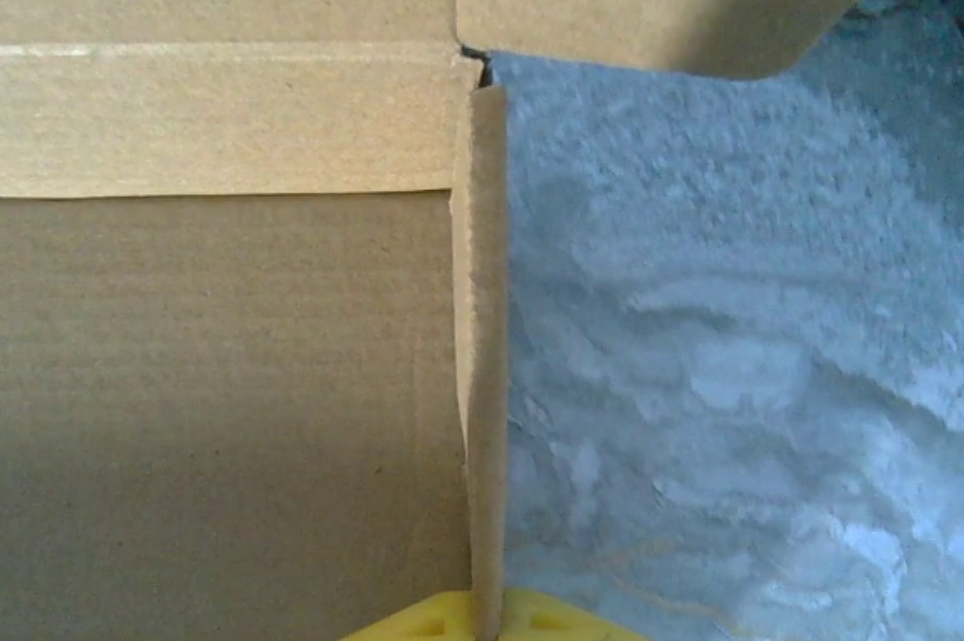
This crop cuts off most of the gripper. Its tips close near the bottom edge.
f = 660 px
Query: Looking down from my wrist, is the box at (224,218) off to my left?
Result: Yes
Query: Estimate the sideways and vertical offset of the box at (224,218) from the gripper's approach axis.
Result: 4.7 centimetres left / 4.8 centimetres up
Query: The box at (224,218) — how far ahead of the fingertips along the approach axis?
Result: 5.0 centimetres
